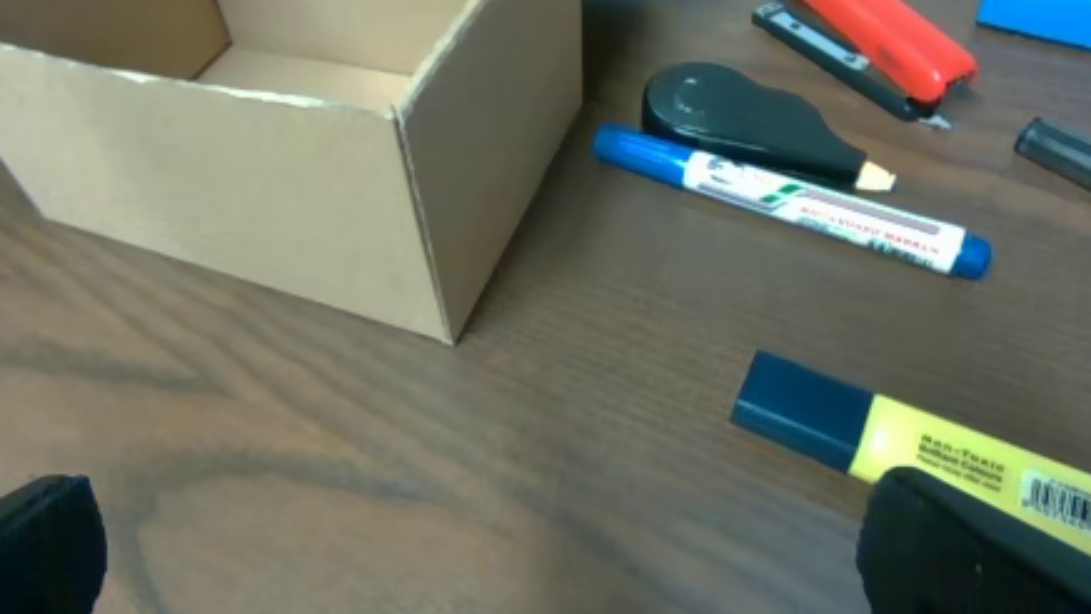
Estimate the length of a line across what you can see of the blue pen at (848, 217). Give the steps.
True span ≈ 13.8 cm
Endpoints: (598, 136), (990, 263)
Span in pixels = sqrt((990 - 598)^2 + (263 - 136)^2) = 412 px
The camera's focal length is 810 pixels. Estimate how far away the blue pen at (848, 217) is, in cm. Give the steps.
Distance = focal length * true span / span in pixels = 810 * 13.8 / 412 = 27.1 cm
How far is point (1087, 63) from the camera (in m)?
0.33
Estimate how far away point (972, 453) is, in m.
0.21
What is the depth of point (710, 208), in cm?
30.0
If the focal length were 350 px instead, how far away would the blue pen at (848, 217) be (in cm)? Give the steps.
Distance = focal length * true span / span in pixels = 350 * 13.8 / 412 = 11.7 cm
